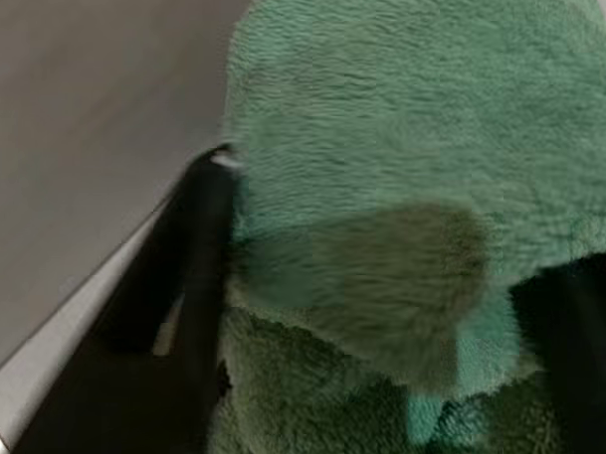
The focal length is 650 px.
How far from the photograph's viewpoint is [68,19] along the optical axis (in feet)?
0.452

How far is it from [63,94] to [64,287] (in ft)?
0.218

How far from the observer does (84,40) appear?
0.473 feet

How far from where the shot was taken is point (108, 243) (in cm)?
19.6

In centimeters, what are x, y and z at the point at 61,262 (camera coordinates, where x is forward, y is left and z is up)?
(18.5, 6.9, -1.0)

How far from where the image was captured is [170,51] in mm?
167

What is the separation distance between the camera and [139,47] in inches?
6.21

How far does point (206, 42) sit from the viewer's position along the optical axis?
0.175m

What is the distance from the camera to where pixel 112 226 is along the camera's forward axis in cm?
19.3

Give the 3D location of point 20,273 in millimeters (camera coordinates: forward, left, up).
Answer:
(175, 76, -12)

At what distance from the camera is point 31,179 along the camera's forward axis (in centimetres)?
15.8

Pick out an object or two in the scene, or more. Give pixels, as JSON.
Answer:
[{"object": "green fluffy cloth", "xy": [453, 89]}]

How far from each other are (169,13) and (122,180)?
0.050m
